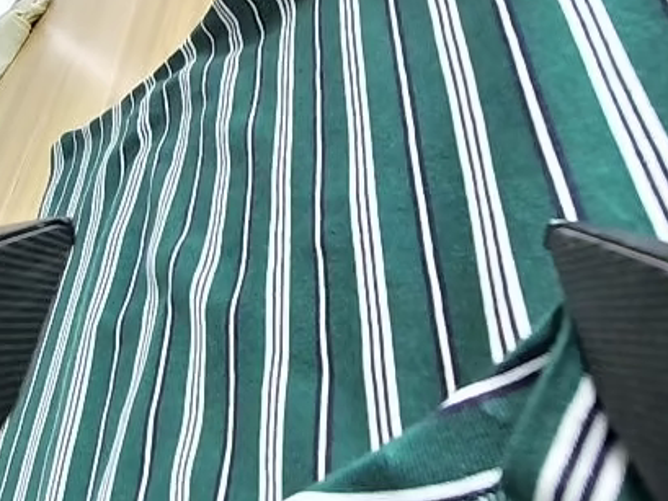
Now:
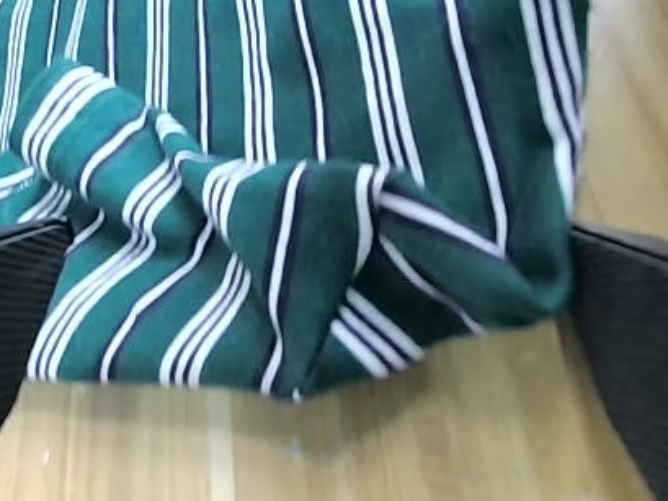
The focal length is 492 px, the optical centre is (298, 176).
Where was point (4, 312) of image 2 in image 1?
on the gripper
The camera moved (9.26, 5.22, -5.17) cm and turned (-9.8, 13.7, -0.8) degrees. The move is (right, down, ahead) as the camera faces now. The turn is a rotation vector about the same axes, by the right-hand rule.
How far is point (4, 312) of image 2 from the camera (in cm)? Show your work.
Same point in image 1: it moves with the camera, so can't triangulate
Depth ≈ 7.5 cm
